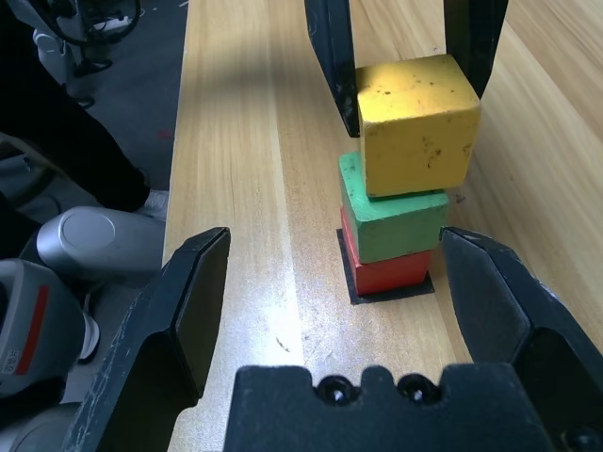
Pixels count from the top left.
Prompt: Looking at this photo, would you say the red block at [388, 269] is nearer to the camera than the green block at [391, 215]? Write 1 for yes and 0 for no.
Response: 0

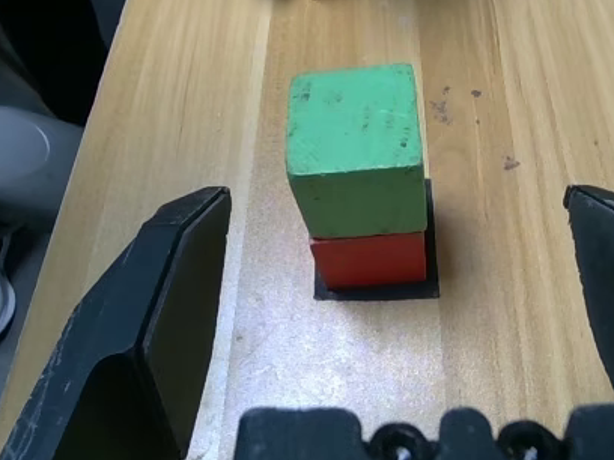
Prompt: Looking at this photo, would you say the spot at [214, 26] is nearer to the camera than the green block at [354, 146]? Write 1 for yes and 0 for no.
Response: 0

